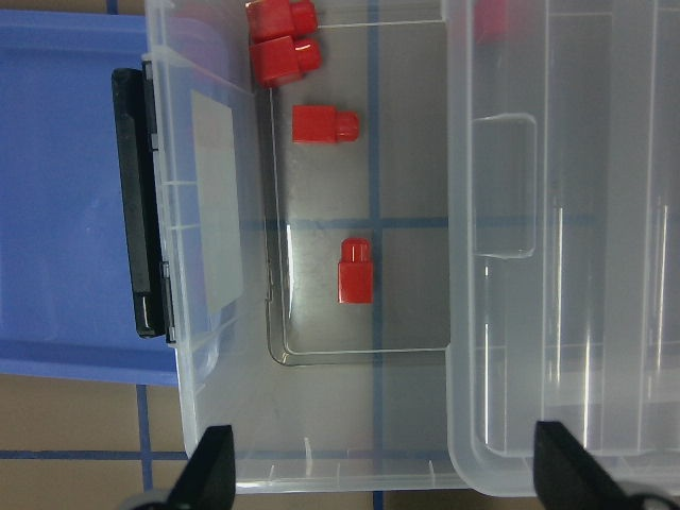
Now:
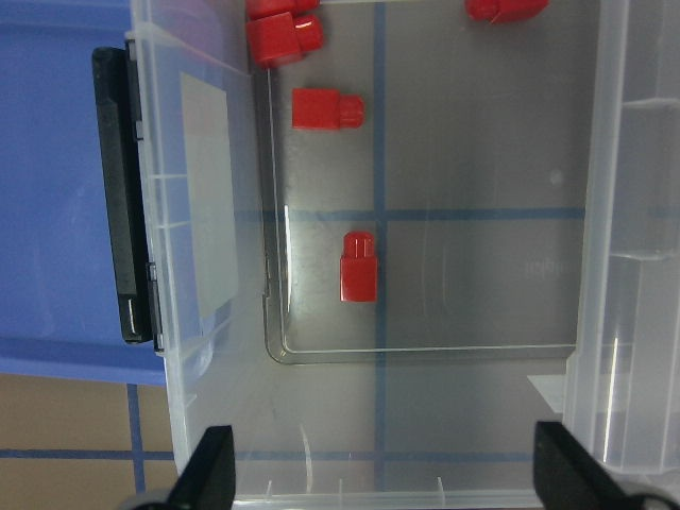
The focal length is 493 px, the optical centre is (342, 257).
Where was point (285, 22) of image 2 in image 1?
[285, 45]
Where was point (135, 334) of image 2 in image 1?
[148, 328]
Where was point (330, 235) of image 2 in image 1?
[329, 242]
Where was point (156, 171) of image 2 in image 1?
[170, 178]
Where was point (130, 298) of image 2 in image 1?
[144, 295]
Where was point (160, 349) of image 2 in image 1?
[172, 341]
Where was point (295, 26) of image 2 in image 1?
[295, 48]
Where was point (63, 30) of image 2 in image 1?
[81, 54]
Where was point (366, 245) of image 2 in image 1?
[362, 251]
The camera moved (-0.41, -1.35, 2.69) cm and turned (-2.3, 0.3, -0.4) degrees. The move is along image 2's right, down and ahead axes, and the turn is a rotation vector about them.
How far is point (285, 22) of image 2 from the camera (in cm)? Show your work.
In image 1: (285, 45)
Lens distortion: small
Without the rotation = (285, 45) rotated by (2.3, -0.3, 0.4) degrees = (283, 21)
Disparity in x = 283 - 285 = -2 px, too small to triangulate
Depth: about 37.7 cm
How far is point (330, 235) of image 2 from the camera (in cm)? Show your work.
In image 1: (329, 242)
Lens distortion: small
Without the rotation = (329, 242) rotated by (2.3, -0.3, 0.4) degrees = (327, 222)
Disparity in y = 222 - 235 = -13 px
Pixels from centre = 222 - 257 = -35 px
Depth = (focal length * move down - pixels from centre * move ahead) / disparity = (493 * (-1.35) - (-35) * 2.69) / (-13) = (-665.55 - (-94.15)) / (-13) = -571.4 / (-13) = 44.0 cm
